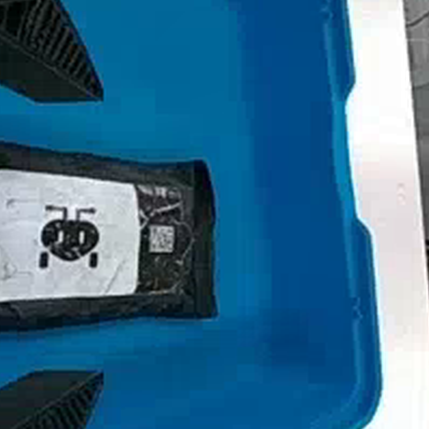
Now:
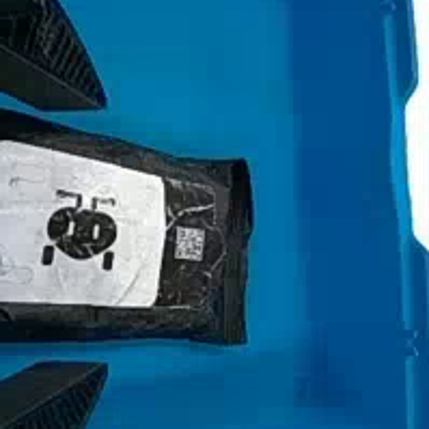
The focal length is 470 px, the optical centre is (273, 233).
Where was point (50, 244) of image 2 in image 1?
[45, 251]
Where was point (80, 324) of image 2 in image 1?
[76, 312]
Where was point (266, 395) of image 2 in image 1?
[237, 357]
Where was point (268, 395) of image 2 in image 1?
[239, 357]
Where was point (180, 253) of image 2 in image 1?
[153, 247]
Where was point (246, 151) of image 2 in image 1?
[208, 149]
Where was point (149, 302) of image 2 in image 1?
[131, 290]
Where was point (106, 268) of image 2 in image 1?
[92, 266]
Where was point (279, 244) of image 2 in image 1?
[242, 228]
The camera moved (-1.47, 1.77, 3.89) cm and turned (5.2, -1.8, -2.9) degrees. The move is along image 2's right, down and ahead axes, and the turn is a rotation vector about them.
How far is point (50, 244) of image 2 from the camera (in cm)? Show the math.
Match in image 1: (45, 251)
Lens distortion: small
Without the rotation = (45, 251) rotated by (-5.2, 1.8, 2.9) degrees = (60, 282)
Shift in y = 282 - 244 = 38 px
Pixels from centre = 282 - 233 = 49 px
Depth = (focal length * move down - pixels from centre * move ahead) / shift = (470 * 1.77 - 49 * 3.89) / 38 = (831.9 - 190.61) / 38 = 641.29 / 38 = 16.9 cm
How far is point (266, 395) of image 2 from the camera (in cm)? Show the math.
Match in image 1: (237, 357)
Lens distortion: small
Without the rotation = (237, 357) rotated by (-5.2, 1.8, 2.9) degrees = (244, 402)
Shift in x = 244 - 266 = -22 px
Pixels from centre = 244 - 273 = -29 px
Depth = (focal length * move right - pixels from centre * move ahead) / shift = (470 * (-1.47) - (-29) * 3.89) / (-22) = (-690.9 - (-112.81)) / (-22) = -578.09 / (-22) = 26.3 cm
